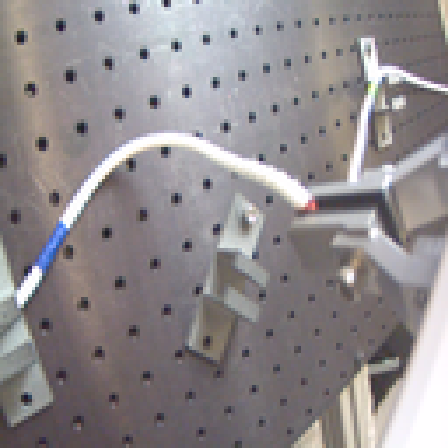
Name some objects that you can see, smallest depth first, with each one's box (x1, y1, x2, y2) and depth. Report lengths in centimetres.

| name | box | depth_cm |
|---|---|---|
| gray metal bracket | [0, 242, 52, 427] | 18.0 |
| gray metal bracket | [186, 196, 270, 364] | 23.0 |
| gray metal bracket | [357, 38, 406, 150] | 36.0 |

